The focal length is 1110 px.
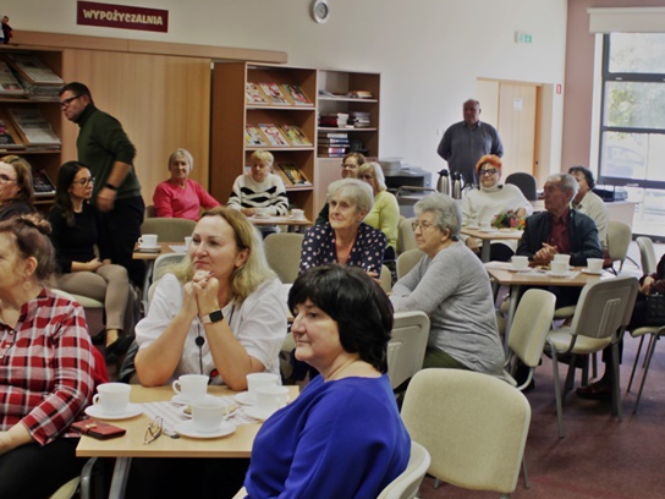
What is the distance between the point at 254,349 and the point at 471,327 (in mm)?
1678

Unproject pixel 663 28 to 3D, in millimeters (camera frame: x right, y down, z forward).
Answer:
(4521, -3019, 15439)

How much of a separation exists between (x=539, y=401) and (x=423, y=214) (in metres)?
2.05

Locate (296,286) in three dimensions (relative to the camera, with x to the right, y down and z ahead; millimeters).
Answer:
(-92, 95, 2822)

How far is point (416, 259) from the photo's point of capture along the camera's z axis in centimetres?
646

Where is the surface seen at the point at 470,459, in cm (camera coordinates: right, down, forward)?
(42, 64, 340)

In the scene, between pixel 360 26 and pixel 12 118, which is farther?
pixel 360 26

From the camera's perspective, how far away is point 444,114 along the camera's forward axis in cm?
1371

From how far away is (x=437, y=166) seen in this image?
1374cm

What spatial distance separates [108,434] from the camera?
300cm

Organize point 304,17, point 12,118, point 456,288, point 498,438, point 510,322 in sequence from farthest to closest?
point 304,17, point 12,118, point 510,322, point 456,288, point 498,438

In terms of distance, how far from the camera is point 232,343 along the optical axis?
356 cm

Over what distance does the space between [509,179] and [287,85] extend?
3011 mm

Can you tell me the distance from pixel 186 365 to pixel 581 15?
1363 centimetres

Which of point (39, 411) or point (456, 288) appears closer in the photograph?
point (39, 411)

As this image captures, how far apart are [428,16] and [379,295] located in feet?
35.7

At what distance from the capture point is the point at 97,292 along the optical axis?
22.6 ft

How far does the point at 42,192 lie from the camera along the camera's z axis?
8.63 metres

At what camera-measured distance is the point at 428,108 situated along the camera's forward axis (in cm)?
1340

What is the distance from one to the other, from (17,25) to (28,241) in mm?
5656

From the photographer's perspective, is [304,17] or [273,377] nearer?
[273,377]

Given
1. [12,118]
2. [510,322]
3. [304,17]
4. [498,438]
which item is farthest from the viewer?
[304,17]

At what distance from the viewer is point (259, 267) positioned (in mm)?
3784
